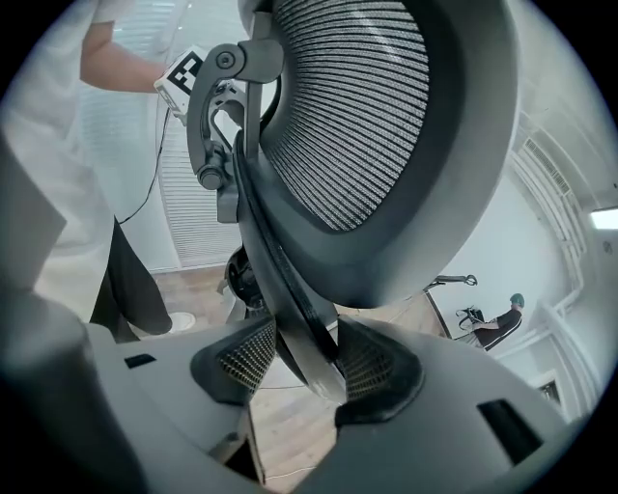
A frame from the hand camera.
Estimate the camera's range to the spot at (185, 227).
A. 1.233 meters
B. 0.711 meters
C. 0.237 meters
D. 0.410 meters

B.

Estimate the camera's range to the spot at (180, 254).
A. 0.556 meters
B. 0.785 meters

B.

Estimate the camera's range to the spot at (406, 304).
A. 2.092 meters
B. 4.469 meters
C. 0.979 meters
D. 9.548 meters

A.

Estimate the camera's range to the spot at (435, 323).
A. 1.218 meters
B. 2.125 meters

B.

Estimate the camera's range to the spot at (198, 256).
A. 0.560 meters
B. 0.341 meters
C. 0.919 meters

C.

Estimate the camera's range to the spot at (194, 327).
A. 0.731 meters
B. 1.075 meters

A.

